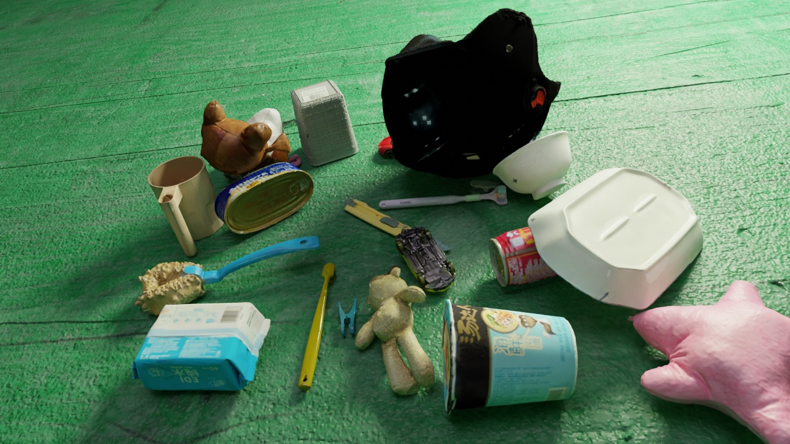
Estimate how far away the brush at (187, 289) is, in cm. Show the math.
Opposite edges: (137, 305), (316, 236)
Real span across the line of sight ≈ 25.6 cm
Span in the image = √((316 - 137)² + (305 - 236)²) = 192 px
Focal length ≈ 570 px
Distance from the camera = focal length · real span / span in the image = 570 · 25.6 / 192 = 76.0 cm
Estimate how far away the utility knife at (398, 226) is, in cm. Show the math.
Opposite edges: (346, 200), (447, 252)
Real span across the line of sight ≈ 16.3 cm
Span in the image = √((447 - 346)² + (252 - 200)²) = 114 px
Distance from the camera = focal length · real span / span in the image = 570 · 16.3 / 114 = 81.5 cm
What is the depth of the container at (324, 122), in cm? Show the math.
Opposite edges: (312, 84), (334, 161)
Real span across the line of sight ≈ 13.9 cm
Span in the image = √((334 - 312)² + (161 - 84)²) = 80 px
Distance from the camera = focal length · real span / span in the image = 570 · 13.9 / 80 = 99.0 cm
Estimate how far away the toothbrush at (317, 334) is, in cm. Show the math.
Opposite edges: (330, 262), (303, 390)
Real span across the line of sight ≈ 15.9 cm
Span in the image = √((330 - 303)² + (390 - 262)²) = 131 px
Distance from the camera = focal length · real span / span in the image = 570 · 15.9 / 131 = 69.2 cm
